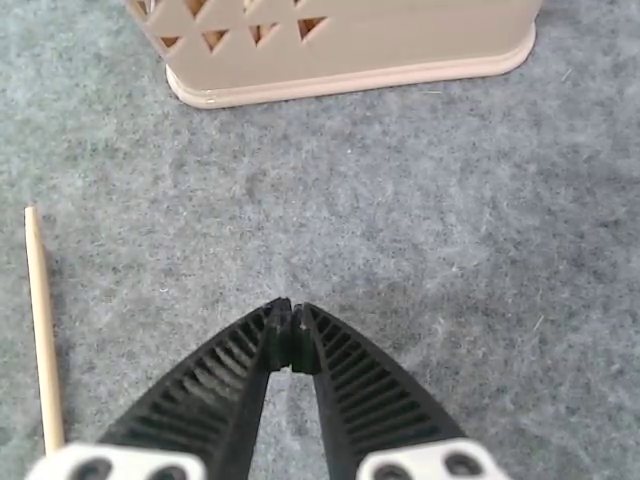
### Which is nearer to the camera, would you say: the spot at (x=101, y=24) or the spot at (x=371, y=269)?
the spot at (x=371, y=269)

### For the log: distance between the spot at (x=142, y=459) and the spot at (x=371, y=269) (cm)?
10 cm

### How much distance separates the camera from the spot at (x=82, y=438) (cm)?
15 cm

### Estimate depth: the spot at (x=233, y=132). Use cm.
18 cm

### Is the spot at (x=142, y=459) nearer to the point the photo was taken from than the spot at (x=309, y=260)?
yes

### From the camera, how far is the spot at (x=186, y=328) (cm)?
16 cm

